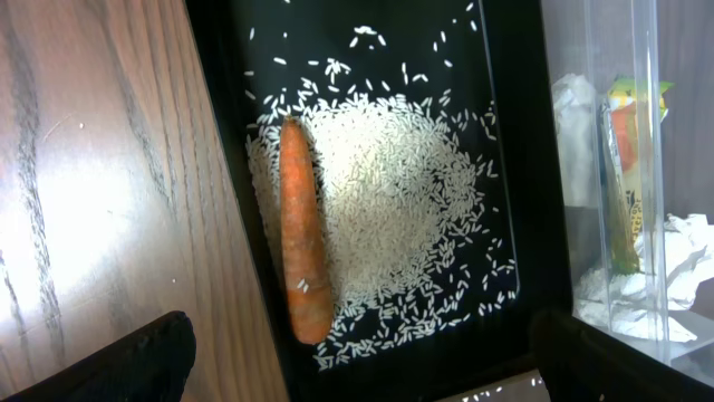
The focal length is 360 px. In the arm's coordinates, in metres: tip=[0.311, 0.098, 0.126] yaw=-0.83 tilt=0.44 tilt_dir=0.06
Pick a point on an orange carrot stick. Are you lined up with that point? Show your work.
Orange carrot stick: pixel (304, 249)
Going straight down, the gripper lands at: (300, 238)
Error right in the picture: about 0.002 m
Error up in the picture: about -0.007 m
Picture right, in the arm's axes = (cos(yaw), sin(yaw)) = (cos(-0.83), sin(-0.83)) = (0.675, -0.738)
Picture up, in the arm's axes = (-sin(yaw), cos(yaw)) = (0.738, 0.675)
Move = error right * picture right + error up * picture up = 0.002 * (0.675, -0.738) + (-0.007) * (0.738, 0.675) = (-0.004, -0.006) m
New position = tip + move = (0.311, 0.098) + (-0.004, -0.006) = (0.307, 0.092) m
Distance to move = sqrt((-0.004)^2 + (-0.006)^2) = 0.007 m
Lined up (within 0.02 m)? 0.007 < 0.02, so yes
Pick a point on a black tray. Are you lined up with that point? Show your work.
Black tray: pixel (464, 357)
Going straight down, the gripper lands at: (300, 238)
Error right in the picture: about 0.121 m
Error up in the picture: about -0.101 m
Picture right, in the arm's axes = (cos(yaw), sin(yaw)) = (cos(-0.83), sin(-0.83)) = (0.675, -0.738)
Picture up, in the arm's axes = (-sin(yaw), cos(yaw)) = (0.738, 0.675)
Move = error right * picture right + error up * picture up = 0.121 * (0.675, -0.738) + (-0.101) * (0.738, 0.675) = (0.007, -0.157) m
New position = tip + move = (0.311, 0.098) + (0.007, -0.157) = (0.318, -0.059) m
Distance to move = sqrt(0.007^2 + (-0.157)^2) = 0.157 m
Lined up (within 0.02 m)? 0.157 >= 0.02, so no
